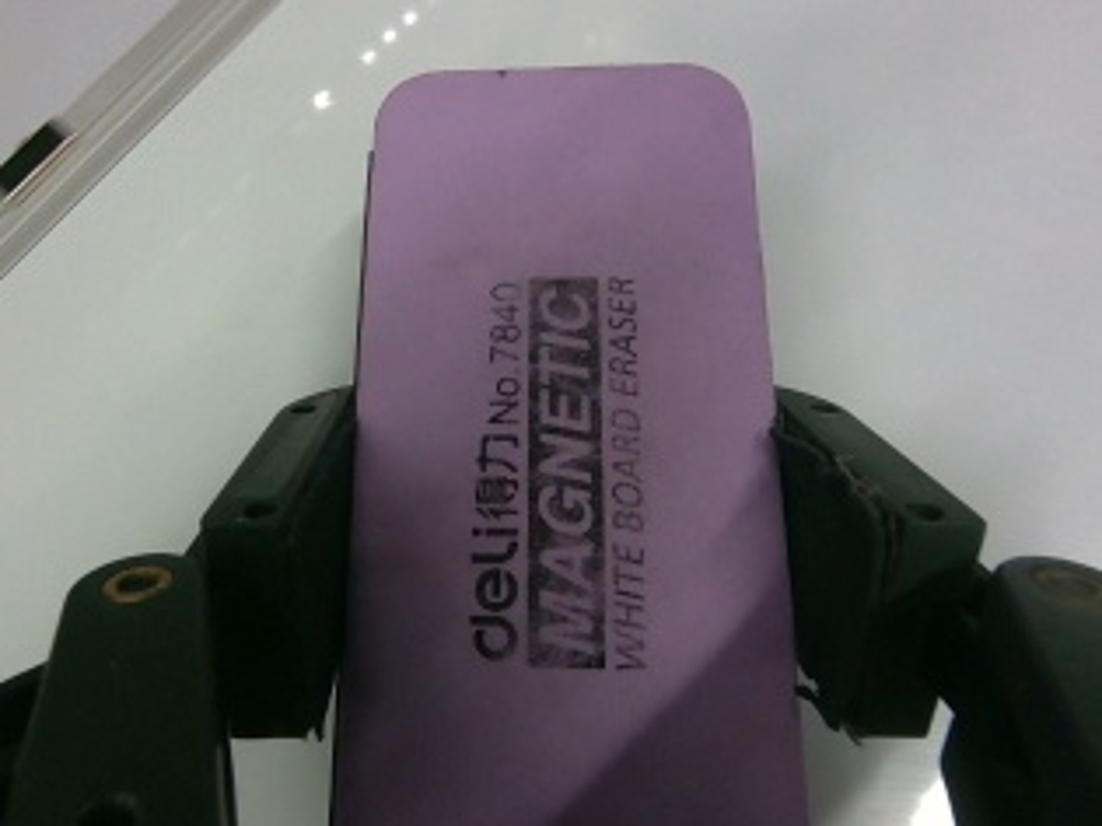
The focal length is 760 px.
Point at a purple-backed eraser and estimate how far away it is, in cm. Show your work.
Position in the image: (568, 705)
Endpoints: (358, 453), (771, 453)
Size in the image = 771 − 358 = 413 px
Real size ≈ 4.5 cm
Distance = focal length × real size / size in the image = 760 × 4.5 / 413 = 8.3 cm
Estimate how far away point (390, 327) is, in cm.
8.8
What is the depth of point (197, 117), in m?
0.154
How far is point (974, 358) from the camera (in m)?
0.114
